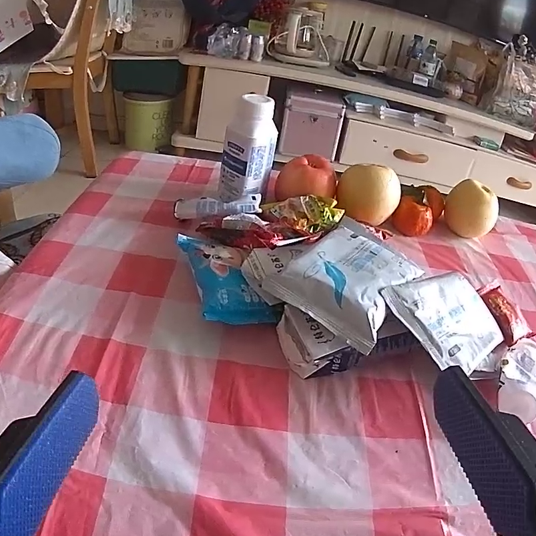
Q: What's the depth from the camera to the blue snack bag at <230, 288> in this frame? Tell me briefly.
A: 33.8 cm from the camera.
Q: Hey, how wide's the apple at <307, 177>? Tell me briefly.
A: Roughly 7.1 cm.
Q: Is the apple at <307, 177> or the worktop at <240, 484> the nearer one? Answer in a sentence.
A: The worktop is in front.
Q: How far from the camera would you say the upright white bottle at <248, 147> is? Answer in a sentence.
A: The depth is 44.0 cm.
